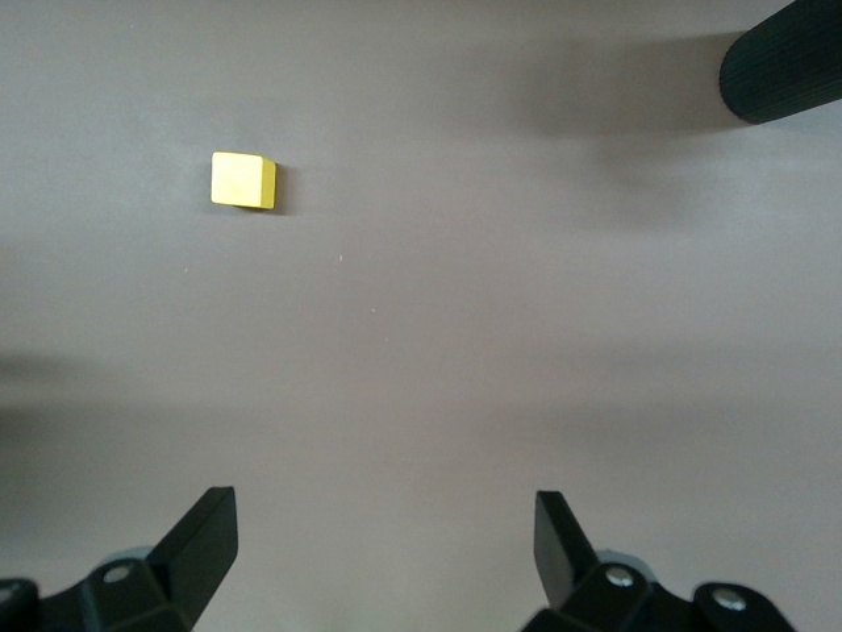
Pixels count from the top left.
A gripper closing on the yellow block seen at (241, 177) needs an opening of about 2.4 in.
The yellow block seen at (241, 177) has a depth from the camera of 19.5 in.
